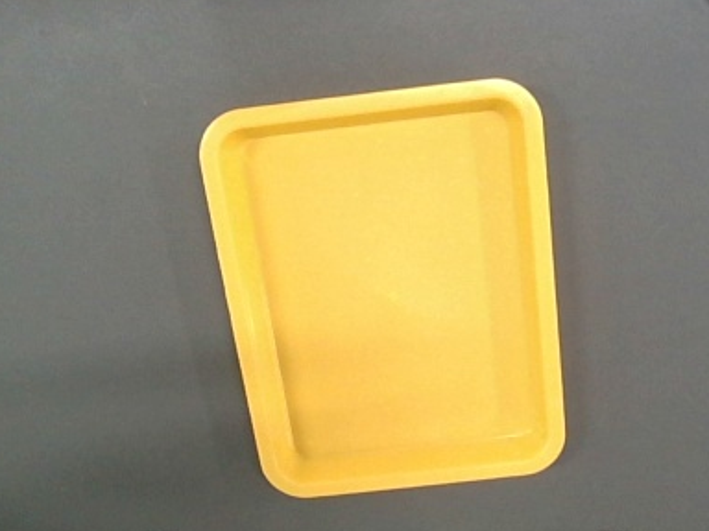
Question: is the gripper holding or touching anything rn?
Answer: no gripper in view, nothing seen being held

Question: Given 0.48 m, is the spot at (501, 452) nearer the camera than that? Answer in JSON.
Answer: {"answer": false}

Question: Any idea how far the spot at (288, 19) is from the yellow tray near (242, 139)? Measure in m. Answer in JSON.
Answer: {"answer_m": 0.099}

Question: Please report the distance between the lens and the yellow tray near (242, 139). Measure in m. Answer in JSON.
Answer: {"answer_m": 0.582}

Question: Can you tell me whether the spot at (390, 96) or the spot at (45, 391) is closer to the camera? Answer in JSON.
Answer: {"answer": "spot at (390, 96)"}

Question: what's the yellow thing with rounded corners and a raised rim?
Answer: a shallow tray

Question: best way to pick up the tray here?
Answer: Grip it by the raised rim along one side and keep it level as you lift.

